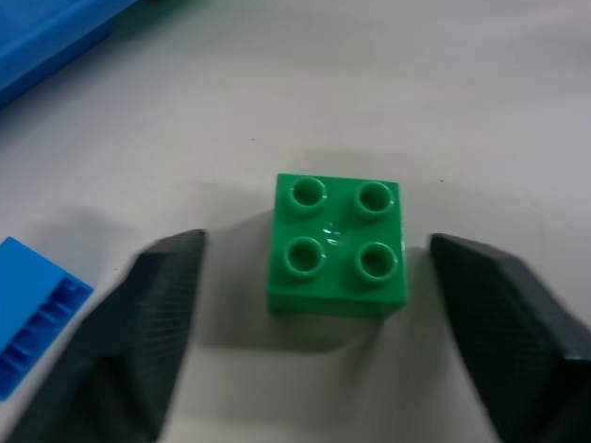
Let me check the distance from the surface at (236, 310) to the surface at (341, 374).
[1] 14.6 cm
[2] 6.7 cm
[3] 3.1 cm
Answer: 3
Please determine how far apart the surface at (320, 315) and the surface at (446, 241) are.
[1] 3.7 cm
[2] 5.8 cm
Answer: 1
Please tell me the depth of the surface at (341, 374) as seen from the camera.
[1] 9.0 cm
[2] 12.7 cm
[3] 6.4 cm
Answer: 1
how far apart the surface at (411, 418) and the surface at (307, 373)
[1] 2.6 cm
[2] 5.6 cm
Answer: 1
